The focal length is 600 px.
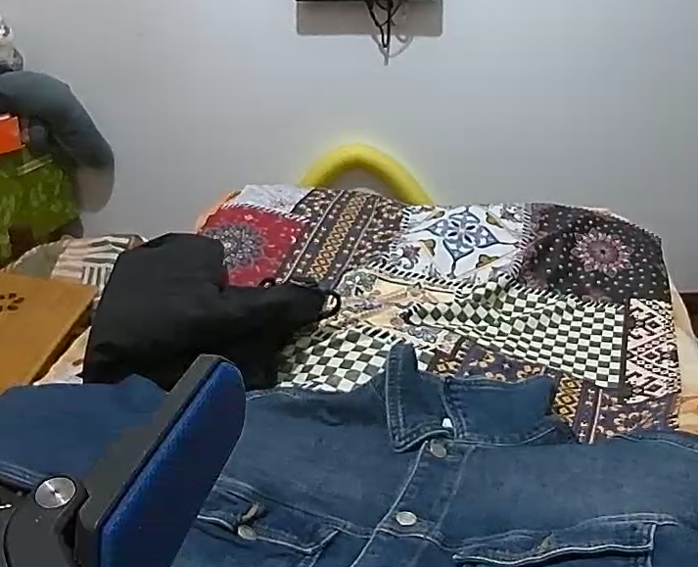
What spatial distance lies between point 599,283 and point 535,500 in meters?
0.491

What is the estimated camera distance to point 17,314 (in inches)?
37.97

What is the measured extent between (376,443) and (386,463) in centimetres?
3.2

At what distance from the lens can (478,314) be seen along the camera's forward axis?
0.777 meters

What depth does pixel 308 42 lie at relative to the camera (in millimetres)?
1603

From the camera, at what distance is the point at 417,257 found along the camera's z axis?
893mm

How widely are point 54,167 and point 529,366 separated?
1.669 m

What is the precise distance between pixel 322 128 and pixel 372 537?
1421 millimetres

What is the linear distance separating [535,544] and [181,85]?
1688 mm

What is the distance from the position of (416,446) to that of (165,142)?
5.048 ft

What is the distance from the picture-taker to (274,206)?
990mm

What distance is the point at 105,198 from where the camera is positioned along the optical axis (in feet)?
6.399

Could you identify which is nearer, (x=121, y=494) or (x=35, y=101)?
(x=121, y=494)

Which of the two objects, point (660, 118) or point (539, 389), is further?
point (660, 118)

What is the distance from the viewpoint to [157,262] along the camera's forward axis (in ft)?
2.466

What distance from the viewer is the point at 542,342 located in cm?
74.3

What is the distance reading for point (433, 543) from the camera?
421 millimetres

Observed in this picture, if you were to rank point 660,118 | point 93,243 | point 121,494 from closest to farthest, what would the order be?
point 121,494
point 93,243
point 660,118

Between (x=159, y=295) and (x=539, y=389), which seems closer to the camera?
(x=539, y=389)

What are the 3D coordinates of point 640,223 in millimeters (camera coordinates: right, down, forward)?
(857, -165, 1634)

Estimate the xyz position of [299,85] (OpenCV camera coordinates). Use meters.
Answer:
(-0.156, -0.553, 1.661)

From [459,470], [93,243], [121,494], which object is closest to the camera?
[121,494]

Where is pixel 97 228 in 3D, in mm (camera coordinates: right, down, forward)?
(-900, -162, 2010)
